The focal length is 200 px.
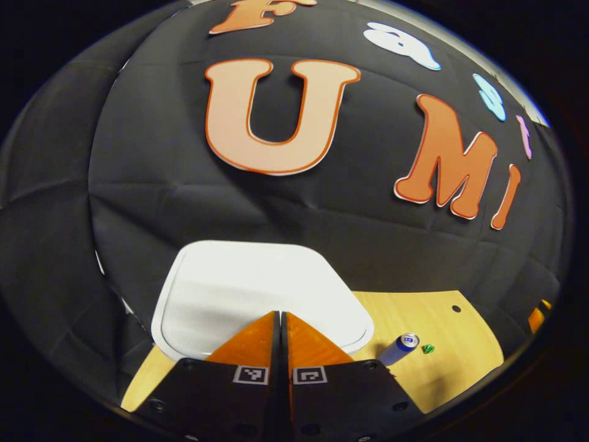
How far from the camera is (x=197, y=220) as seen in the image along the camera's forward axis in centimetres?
49.1

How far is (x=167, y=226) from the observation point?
48.4 centimetres

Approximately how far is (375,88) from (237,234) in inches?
22.35

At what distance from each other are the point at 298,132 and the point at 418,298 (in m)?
0.810

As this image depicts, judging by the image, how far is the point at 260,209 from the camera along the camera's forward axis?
19.31 inches

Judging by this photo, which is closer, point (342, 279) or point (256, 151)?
point (256, 151)

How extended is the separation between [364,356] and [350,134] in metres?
0.626

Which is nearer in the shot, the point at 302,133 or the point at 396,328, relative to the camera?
the point at 302,133

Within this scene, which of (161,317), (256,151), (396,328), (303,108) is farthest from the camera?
(396,328)

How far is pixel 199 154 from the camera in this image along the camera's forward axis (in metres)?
0.417

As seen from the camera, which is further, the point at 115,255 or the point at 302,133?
the point at 115,255

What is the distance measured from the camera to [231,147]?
0.410 m

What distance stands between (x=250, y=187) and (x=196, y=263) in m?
0.279

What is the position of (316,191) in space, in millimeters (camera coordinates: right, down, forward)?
(53, -77, 451)

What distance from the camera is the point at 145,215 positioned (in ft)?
1.466

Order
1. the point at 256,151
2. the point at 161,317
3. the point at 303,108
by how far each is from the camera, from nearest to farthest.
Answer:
the point at 161,317
the point at 303,108
the point at 256,151

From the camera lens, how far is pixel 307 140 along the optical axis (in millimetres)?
393

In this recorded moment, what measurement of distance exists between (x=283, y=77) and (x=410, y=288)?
0.881 metres

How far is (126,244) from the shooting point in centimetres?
45.4

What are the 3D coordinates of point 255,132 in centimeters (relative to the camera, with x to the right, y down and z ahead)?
(-8.5, -23.0, 39.9)

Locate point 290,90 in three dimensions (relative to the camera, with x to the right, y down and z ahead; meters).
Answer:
(-0.001, -0.333, 0.351)

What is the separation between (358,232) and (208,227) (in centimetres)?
40.8

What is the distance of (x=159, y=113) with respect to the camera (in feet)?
1.115
